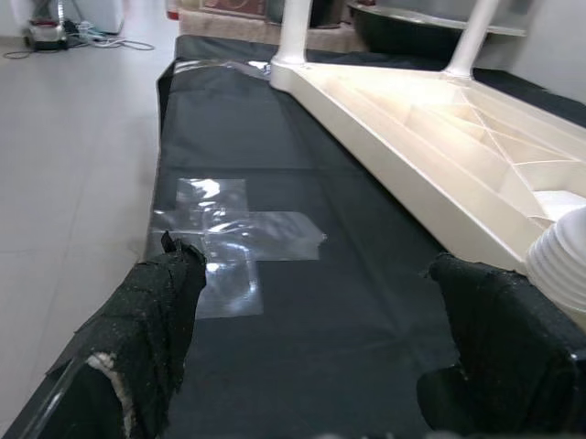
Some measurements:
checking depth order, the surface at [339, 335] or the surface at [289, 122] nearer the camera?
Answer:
surface at [339, 335]
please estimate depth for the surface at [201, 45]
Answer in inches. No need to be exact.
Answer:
28
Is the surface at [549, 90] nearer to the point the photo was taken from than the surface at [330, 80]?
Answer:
no
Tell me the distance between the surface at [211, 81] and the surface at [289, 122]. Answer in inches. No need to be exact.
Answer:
6
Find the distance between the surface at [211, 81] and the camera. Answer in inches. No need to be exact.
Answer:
21
